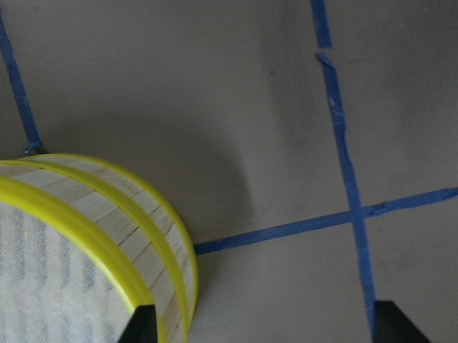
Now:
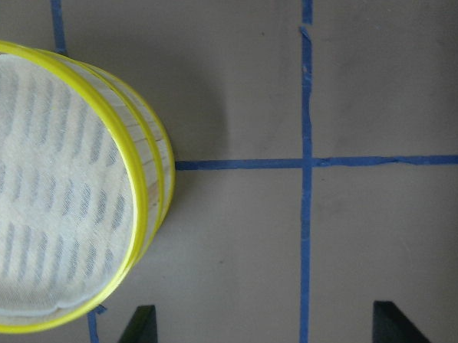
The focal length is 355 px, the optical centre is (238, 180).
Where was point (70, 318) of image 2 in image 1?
out of view
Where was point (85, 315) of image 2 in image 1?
out of view
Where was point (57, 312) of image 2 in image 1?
out of view
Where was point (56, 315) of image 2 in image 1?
out of view
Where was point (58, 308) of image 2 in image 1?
out of view
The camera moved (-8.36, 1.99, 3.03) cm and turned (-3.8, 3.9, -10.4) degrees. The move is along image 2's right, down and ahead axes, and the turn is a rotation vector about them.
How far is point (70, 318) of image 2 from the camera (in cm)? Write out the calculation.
In image 1: out of view, so can't triangulate
Estimated depth: about 26.9 cm
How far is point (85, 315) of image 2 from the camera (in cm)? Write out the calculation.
In image 1: out of view, so can't triangulate
Estimated depth: about 40.8 cm
